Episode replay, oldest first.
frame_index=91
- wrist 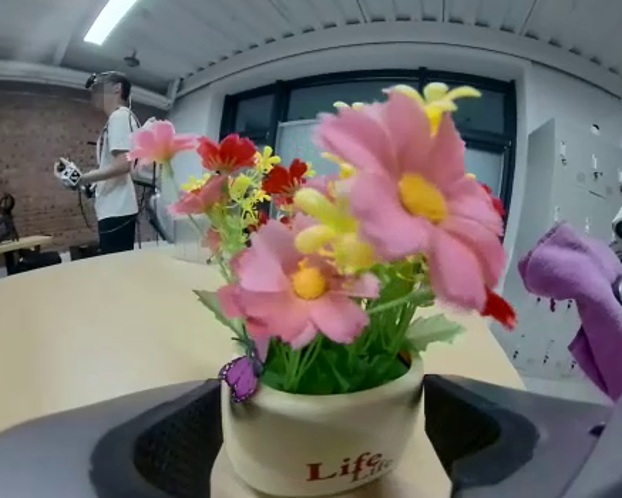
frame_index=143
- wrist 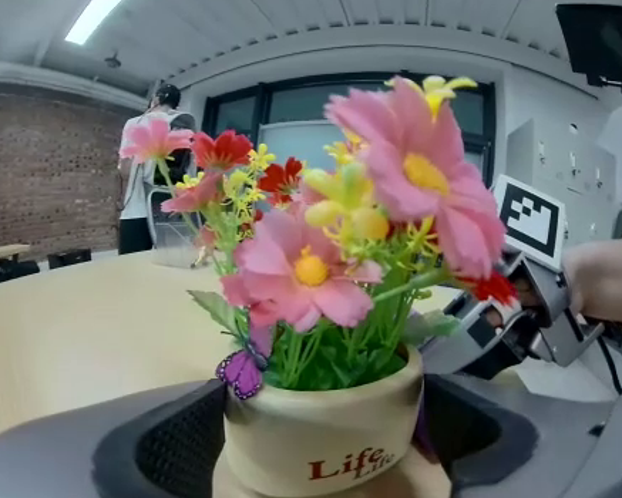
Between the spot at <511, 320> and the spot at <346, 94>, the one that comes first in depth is the spot at <511, 320>.
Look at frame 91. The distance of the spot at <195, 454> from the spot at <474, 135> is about 2622 mm.
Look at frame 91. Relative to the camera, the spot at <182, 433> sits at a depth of 58 mm.
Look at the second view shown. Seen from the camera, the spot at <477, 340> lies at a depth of 114 mm.
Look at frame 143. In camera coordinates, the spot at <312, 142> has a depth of 2372 mm.
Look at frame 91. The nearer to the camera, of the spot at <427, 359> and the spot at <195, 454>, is the spot at <195, 454>.
